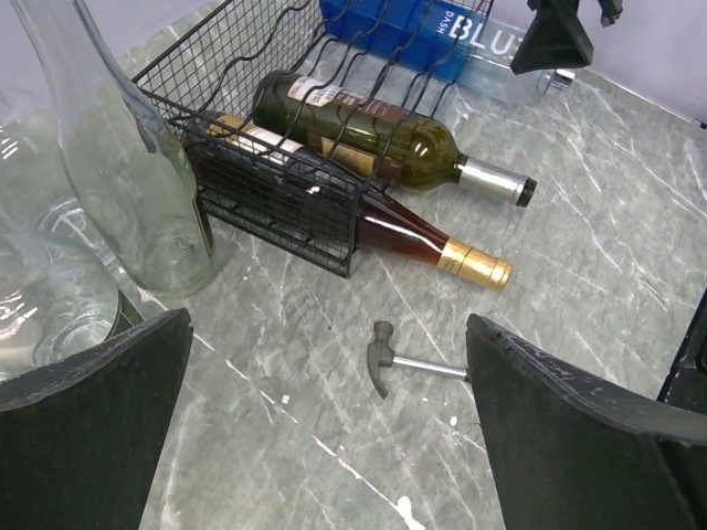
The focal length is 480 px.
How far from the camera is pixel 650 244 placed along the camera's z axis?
51.0 cm

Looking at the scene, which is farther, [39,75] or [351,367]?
[39,75]

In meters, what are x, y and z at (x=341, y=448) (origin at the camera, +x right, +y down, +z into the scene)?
(-0.010, 0.149, 0.384)

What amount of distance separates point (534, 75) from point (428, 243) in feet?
0.91

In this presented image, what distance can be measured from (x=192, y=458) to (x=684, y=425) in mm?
372

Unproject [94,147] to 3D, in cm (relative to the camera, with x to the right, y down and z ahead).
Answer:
(-16.0, -7.2, 29.0)

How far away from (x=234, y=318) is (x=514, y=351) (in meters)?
0.35

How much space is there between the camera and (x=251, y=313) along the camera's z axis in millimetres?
436

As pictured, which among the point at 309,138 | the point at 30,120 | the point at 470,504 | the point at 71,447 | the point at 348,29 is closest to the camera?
the point at 71,447

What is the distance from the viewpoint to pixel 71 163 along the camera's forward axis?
30.0 cm

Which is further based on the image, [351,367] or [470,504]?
[351,367]

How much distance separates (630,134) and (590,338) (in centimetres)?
29.7

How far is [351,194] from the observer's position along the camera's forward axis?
0.42 m

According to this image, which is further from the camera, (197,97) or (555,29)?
(197,97)

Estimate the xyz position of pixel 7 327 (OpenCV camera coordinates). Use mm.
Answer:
(-195, 35, 263)

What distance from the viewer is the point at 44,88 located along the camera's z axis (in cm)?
54.2

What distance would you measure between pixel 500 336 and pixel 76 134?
0.916 feet

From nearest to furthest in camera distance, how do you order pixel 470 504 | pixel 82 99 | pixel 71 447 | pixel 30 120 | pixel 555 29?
1. pixel 71 447
2. pixel 82 99
3. pixel 30 120
4. pixel 470 504
5. pixel 555 29

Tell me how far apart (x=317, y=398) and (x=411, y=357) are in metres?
0.09

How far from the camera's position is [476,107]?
59.4 cm

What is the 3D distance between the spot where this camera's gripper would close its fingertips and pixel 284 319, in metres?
0.29

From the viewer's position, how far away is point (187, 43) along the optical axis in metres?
0.61

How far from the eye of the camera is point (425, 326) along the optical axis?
44.3 centimetres

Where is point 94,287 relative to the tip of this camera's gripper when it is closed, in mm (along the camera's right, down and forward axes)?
(-155, -4, 147)

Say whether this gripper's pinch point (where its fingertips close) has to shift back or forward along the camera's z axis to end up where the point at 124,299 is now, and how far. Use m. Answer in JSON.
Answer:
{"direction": "forward", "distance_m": 0.176}

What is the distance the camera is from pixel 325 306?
445mm

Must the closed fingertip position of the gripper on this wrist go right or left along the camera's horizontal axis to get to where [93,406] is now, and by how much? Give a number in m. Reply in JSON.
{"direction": "left", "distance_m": 0.042}
